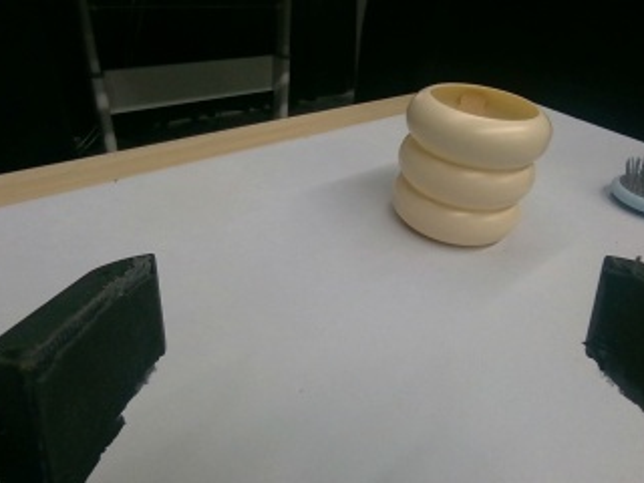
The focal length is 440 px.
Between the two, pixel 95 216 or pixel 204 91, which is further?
pixel 204 91

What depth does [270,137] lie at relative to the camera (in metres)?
0.506

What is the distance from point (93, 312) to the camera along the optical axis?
0.219ft

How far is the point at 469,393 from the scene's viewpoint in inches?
8.90

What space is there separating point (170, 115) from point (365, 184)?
1.862 m

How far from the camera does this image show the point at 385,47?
1456 mm

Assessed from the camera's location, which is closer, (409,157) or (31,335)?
(31,335)

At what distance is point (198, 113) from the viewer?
2.104 meters

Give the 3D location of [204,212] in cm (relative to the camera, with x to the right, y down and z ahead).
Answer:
(-9.0, -2.2, 33.9)

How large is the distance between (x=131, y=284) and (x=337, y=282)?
216 mm

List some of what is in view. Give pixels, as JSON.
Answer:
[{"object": "top ring", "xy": [479, 125]}]

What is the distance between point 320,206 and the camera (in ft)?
1.187

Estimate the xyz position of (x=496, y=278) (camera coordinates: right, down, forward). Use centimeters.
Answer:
(12.3, 2.6, 30.4)

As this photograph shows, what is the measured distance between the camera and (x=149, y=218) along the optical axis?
0.327 meters

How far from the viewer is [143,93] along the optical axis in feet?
5.200

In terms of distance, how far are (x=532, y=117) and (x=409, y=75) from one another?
1168 millimetres

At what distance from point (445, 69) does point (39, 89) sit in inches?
44.25

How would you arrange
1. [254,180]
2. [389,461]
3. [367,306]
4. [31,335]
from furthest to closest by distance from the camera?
1. [254,180]
2. [367,306]
3. [389,461]
4. [31,335]
